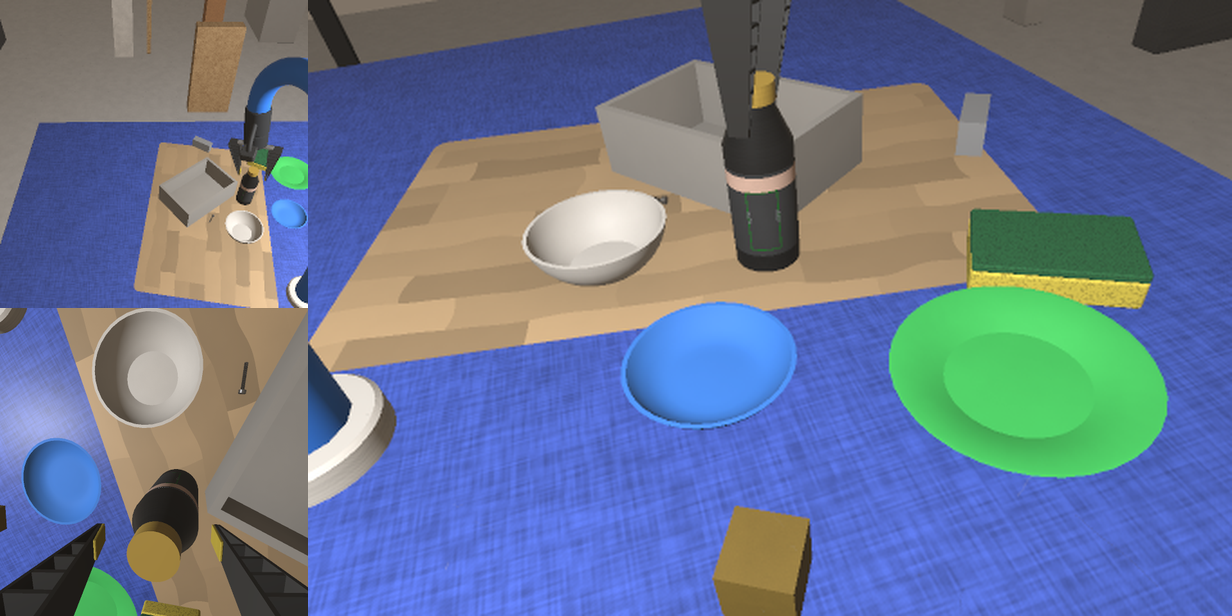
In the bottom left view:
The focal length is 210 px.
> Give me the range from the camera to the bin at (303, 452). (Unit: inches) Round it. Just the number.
8
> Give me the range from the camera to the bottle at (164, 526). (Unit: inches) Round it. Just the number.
5
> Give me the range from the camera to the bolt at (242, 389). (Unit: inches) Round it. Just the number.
8
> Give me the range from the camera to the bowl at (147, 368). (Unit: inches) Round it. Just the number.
9
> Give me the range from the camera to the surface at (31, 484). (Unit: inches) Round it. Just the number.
11
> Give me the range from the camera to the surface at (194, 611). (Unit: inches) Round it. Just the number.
10
